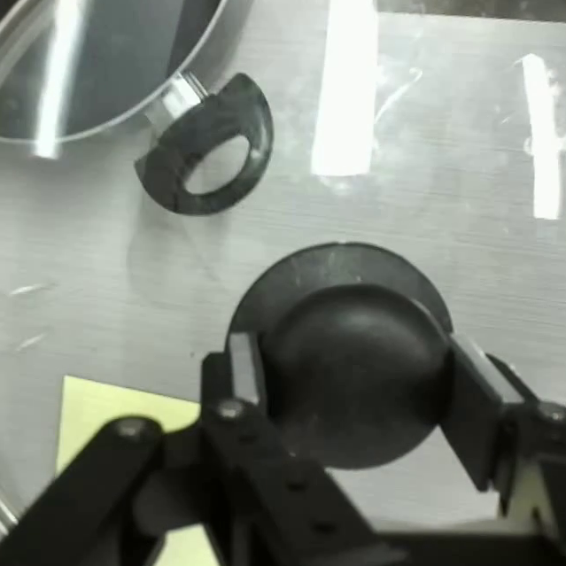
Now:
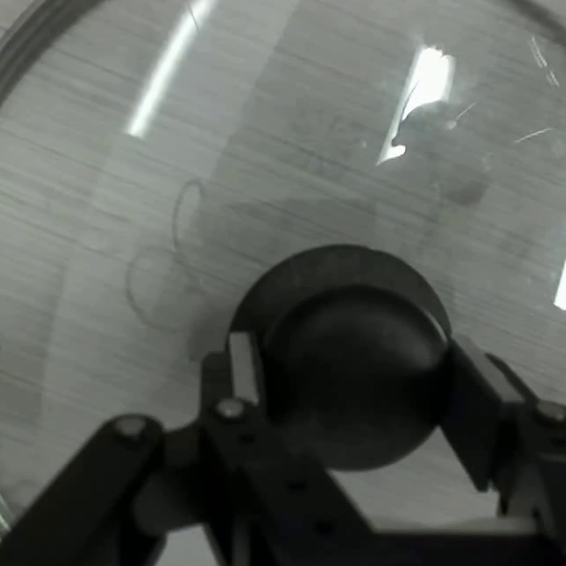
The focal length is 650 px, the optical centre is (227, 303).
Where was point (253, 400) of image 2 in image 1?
on the gripper
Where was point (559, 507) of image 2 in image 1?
on the gripper
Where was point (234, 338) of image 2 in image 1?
on the gripper
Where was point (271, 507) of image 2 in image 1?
on the gripper
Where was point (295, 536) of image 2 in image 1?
on the gripper
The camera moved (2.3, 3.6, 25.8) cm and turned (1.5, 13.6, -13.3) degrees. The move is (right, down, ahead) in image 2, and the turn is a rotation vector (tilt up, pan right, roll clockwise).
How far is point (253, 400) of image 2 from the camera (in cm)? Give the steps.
Same point in image 1: it moves with the camera, so can't triangulate
Estimated depth ~ 13.2 cm
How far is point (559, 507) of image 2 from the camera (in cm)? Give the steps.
Same point in image 1: it moves with the camera, so can't triangulate
Estimated depth ~ 9.3 cm
